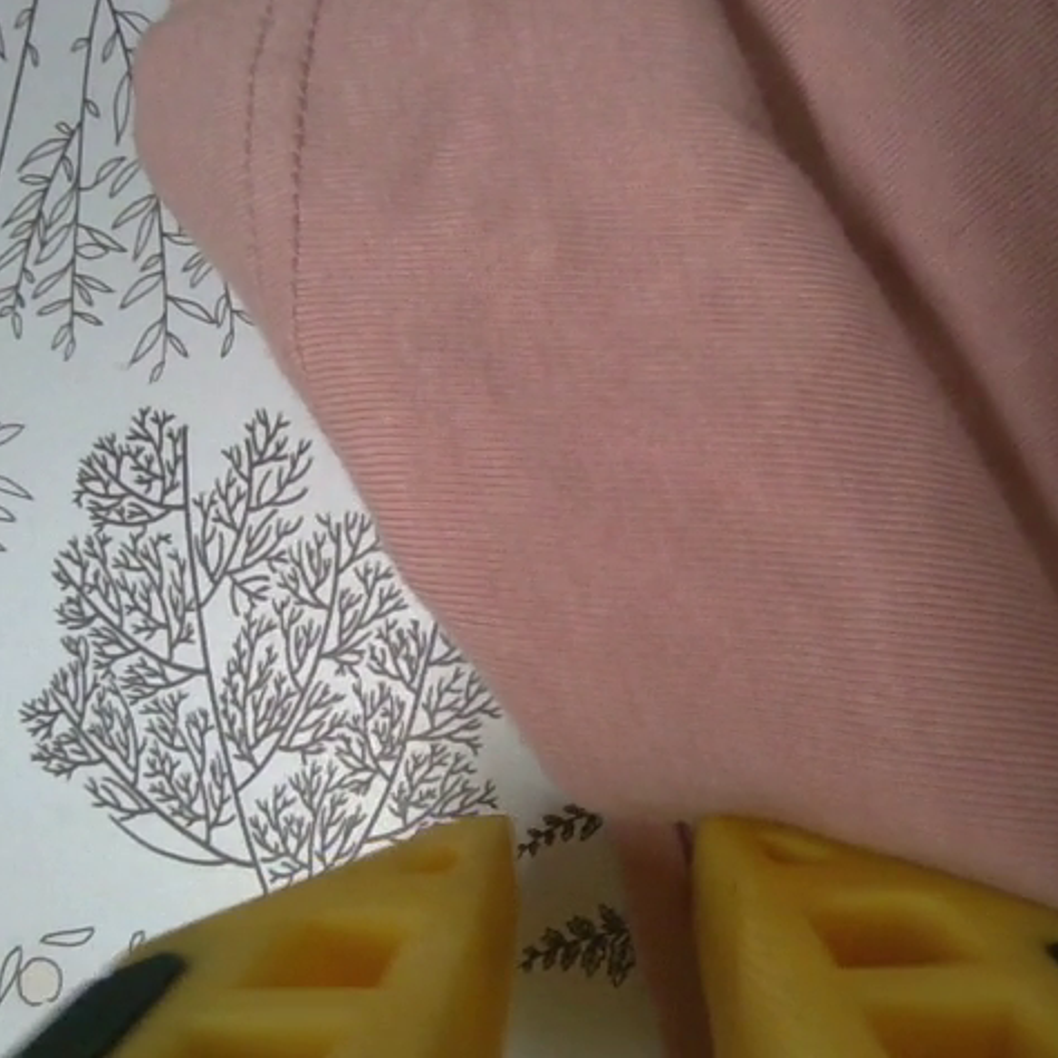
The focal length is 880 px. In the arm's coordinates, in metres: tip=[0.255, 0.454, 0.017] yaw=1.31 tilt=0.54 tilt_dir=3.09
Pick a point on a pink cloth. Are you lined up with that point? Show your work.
Pink cloth: pixel (804, 364)
Going straight down, the gripper lands at: (612, 852)
Offset right in the image ≈ 0.021 m
Offset up in the image ≈ 0.049 m
Image right, in the arm's axes = (cos(yaw), sin(yaw)) = (cos(1.31), sin(1.31)) = (0.258, 0.966)
Image up, in the arm's axes = (-sin(yaw), cos(yaw)) = (-0.966, 0.258)
Move = offset right × image right + offset up × image up = 0.021 × (0.258, 0.966) + 0.049 × (-0.966, 0.258) = (-0.042, 0.033) m
Goal = tip + move = (0.255, 0.454) + (-0.042, 0.033) = (0.213, 0.487) m
Length of the move = √((-0.042)² + 0.033²) = 0.053 m
Lined up (within 0.02 m)? 0.053 ≥ 0.02, so no
